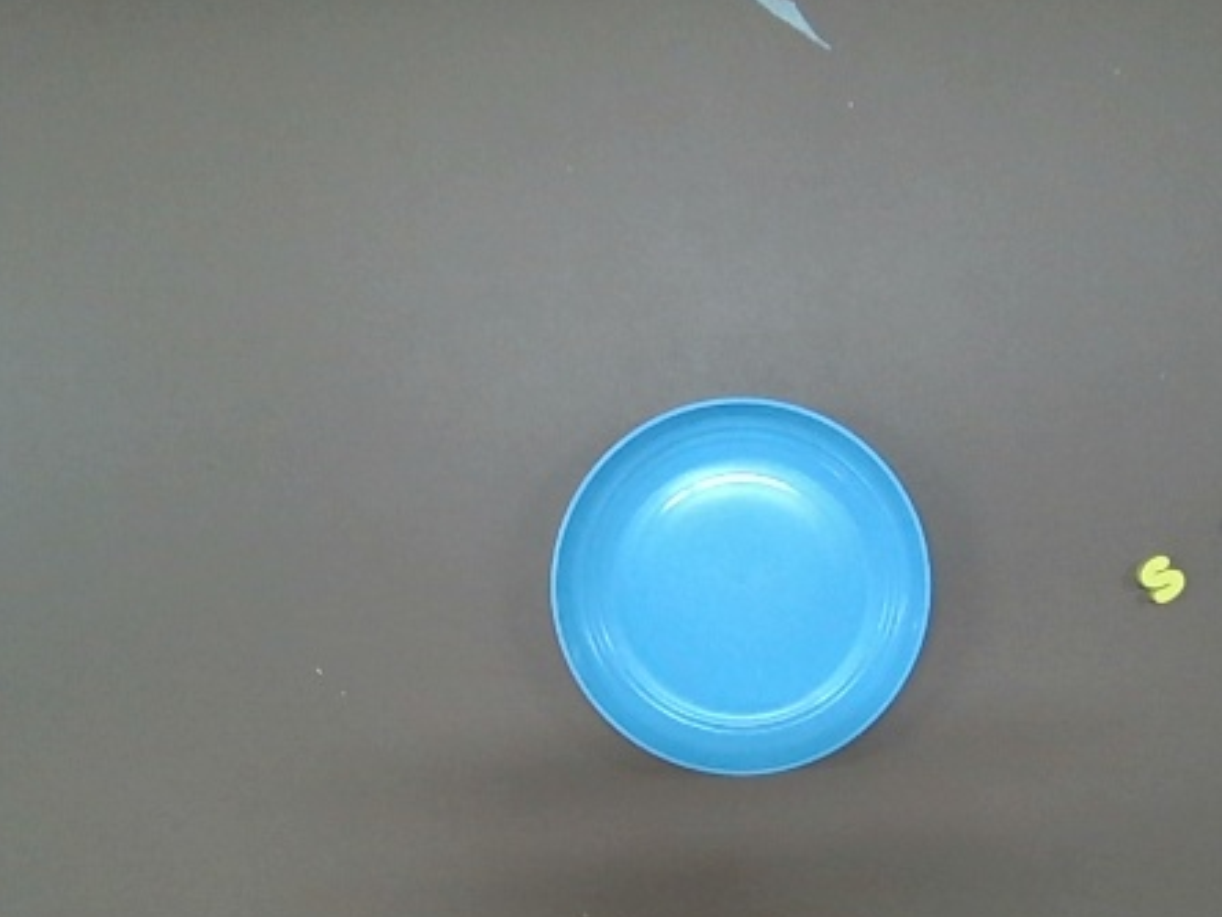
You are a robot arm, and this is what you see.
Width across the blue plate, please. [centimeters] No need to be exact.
20

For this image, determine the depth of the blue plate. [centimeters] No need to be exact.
57

